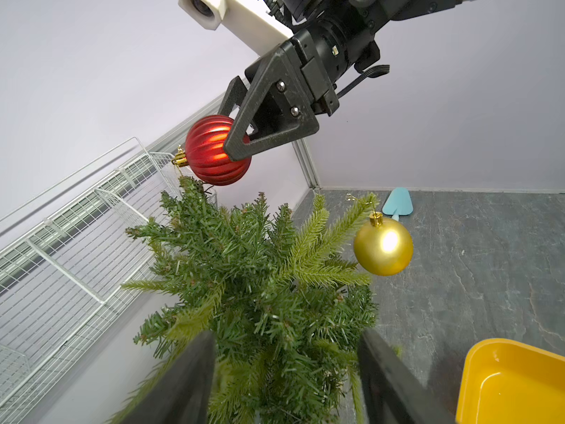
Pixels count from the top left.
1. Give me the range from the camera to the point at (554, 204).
48.4 centimeters.
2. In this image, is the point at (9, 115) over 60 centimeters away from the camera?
No.
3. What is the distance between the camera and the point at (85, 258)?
41.8 centimeters.
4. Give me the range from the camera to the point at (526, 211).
49.6 centimeters.
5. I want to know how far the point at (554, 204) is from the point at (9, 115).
95.5 centimeters.
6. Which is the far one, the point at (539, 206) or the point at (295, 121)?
The point at (539, 206).
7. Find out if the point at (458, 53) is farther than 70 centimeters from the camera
No.
